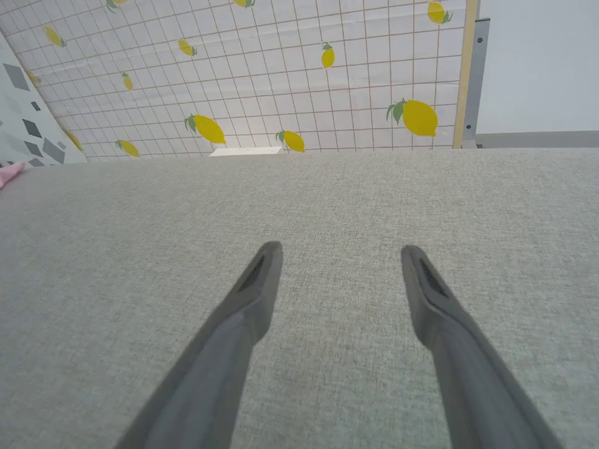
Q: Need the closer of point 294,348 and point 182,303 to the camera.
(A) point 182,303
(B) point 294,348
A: (B) point 294,348
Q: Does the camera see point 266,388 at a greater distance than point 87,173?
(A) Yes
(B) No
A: (B) No
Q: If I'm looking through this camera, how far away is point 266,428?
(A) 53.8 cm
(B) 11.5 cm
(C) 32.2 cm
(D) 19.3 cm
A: (B) 11.5 cm
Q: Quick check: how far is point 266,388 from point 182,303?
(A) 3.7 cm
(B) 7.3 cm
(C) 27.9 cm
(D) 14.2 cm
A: (B) 7.3 cm
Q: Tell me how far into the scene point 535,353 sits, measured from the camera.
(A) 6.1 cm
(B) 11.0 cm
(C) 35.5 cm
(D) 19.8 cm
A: (B) 11.0 cm
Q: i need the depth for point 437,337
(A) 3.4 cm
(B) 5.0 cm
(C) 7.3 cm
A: (C) 7.3 cm
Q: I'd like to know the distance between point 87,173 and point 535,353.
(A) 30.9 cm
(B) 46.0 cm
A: (B) 46.0 cm
